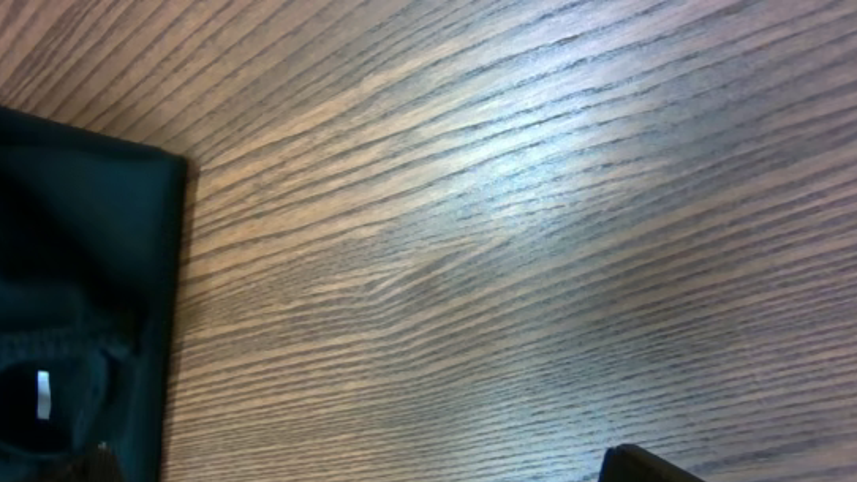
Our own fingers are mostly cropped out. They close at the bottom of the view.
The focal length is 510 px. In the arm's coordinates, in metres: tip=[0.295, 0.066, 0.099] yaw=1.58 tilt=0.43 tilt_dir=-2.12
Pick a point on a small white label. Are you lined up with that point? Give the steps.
Small white label: pixel (41, 373)
Going straight down, the gripper lands at: (465, 320)
Offset right in the image ~ -0.214 m
Offset up in the image ~ -0.048 m
Image right, in the arm's axes = (cos(yaw), sin(yaw)) = (cos(1.58), sin(1.58)) = (-0.009, 1.000)
Image up, in the arm's axes = (-sin(yaw), cos(yaw)) = (-1.000, -0.009)
Move = offset right * image right + offset up * image up = -0.214 * (-0.009, 1.000) + (-0.048) * (-1.000, -0.009) = (0.050, -0.214) m
New position = tip + move = (0.295, 0.066) + (0.050, -0.214) = (0.345, -0.148) m
Distance to move = sqrt(0.050**2 + (-0.214)**2) = 0.220 m
Lined up (within 0.02 m)? 0.220 >= 0.02, so no
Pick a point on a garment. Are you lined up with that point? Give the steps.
Garment: pixel (21, 207)
Going straight down, the gripper lands at: (465, 320)
Offset right in the image ~ -0.194 m
Offset up in the image ~ 0.040 m
Image right, in the arm's axes = (cos(yaw), sin(yaw)) = (cos(1.58), sin(1.58)) = (-0.009, 1.000)
Image up, in the arm's axes = (-sin(yaw), cos(yaw)) = (-1.000, -0.009)
Move = offset right * image right + offset up * image up = -0.194 * (-0.009, 1.000) + 0.040 * (-1.000, -0.009) = (-0.038, -0.194) m
New position = tip + move = (0.295, 0.066) + (-0.038, -0.194) = (0.257, -0.128) m
Distance to move = sqrt((-0.038)**2 + (-0.194)**2) = 0.198 m
Lined up (within 0.02 m)? 0.198 >= 0.02, so no
